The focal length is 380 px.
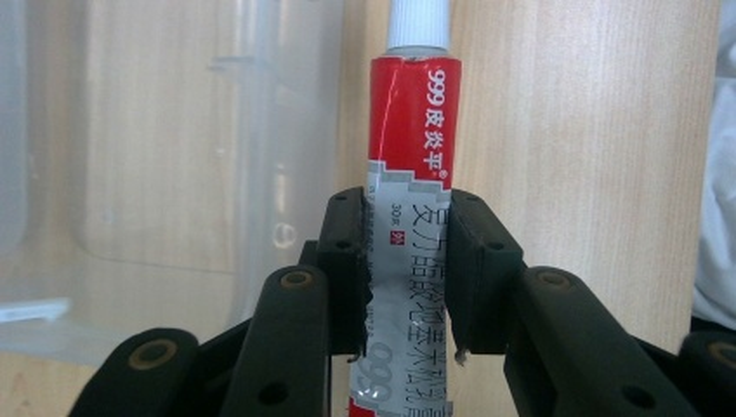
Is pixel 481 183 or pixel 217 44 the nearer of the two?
pixel 481 183

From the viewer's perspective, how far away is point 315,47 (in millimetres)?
207

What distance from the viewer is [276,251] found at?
22.0 centimetres

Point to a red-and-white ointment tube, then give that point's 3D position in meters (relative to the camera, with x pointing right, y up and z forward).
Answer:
[412,174], at (0.011, 0.008, 0.093)

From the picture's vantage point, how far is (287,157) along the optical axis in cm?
21.4

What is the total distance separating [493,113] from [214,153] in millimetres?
160

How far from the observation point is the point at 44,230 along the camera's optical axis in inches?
9.99

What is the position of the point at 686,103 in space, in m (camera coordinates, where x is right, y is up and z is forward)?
(0.150, 0.050, 0.176)

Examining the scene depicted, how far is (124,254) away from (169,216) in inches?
1.71

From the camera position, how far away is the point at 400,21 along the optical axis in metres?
0.09

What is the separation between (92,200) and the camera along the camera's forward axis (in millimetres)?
244

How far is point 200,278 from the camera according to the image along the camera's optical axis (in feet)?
0.76

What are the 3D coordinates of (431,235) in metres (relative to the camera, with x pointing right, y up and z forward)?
(0.016, -0.007, 0.094)

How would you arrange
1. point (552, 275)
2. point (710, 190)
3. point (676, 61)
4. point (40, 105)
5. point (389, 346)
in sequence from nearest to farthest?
point (552, 275), point (389, 346), point (676, 61), point (710, 190), point (40, 105)

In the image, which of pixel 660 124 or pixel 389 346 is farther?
pixel 660 124

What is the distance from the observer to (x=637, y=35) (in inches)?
7.00

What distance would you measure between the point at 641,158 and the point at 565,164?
1.36 inches

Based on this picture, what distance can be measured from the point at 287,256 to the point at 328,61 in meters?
0.11
